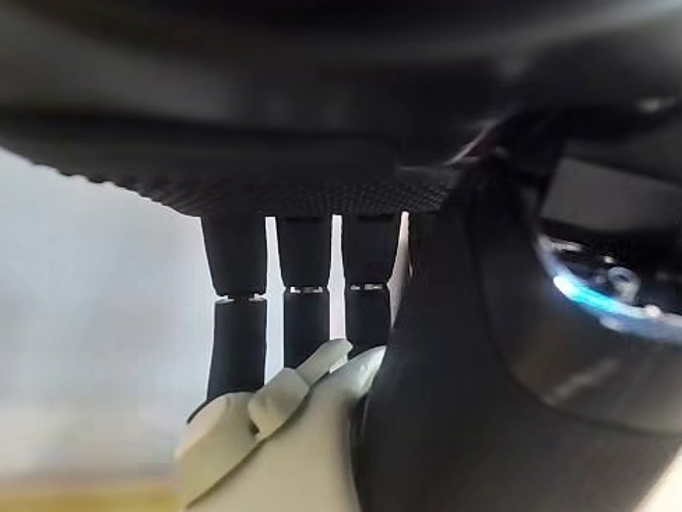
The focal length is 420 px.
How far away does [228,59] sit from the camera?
0.049 metres

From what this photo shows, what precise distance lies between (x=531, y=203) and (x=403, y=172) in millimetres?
20

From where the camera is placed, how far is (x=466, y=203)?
6.2 centimetres

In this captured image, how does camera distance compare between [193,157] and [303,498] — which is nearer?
[193,157]

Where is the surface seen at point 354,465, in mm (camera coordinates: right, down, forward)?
(3, 42, 85)

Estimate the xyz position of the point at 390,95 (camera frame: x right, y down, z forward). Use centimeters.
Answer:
(0.6, -2.0, 5.3)

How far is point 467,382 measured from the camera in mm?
60

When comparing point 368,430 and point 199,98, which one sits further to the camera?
point 368,430

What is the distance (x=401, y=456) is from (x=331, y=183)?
48mm

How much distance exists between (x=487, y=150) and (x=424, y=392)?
38 mm

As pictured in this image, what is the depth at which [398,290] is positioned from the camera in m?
0.112

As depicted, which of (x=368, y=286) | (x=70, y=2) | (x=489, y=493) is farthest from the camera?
(x=368, y=286)

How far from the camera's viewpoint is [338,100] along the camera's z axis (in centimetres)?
5.3

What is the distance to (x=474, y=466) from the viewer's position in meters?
0.064

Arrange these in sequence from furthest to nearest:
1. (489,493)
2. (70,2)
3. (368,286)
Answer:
1. (368,286)
2. (489,493)
3. (70,2)

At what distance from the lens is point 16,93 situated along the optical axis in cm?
5.3

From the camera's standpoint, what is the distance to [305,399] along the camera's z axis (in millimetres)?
98

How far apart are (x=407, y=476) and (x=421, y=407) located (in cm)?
1.4

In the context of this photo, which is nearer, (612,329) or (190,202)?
(612,329)

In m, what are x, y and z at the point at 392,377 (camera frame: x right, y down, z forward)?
(0.009, 0.022, 0.076)

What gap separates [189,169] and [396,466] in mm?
61

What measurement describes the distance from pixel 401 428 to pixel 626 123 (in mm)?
57

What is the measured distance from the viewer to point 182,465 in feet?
0.333
